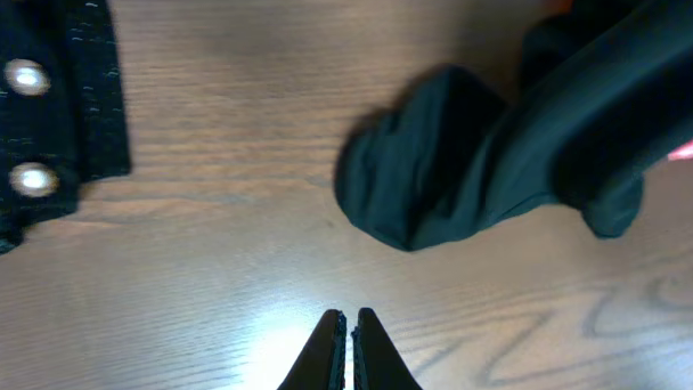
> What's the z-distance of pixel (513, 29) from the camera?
It's roughly 41.2 centimetres from the lens.
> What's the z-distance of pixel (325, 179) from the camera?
It's roughly 35.4 centimetres from the lens.
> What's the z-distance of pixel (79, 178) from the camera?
It's roughly 28.1 centimetres from the lens.
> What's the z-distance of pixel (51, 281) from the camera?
It's roughly 29.6 centimetres from the lens.
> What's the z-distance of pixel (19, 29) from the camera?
It's roughly 24.6 centimetres from the lens.
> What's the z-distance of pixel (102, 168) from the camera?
It's roughly 29.9 centimetres from the lens.
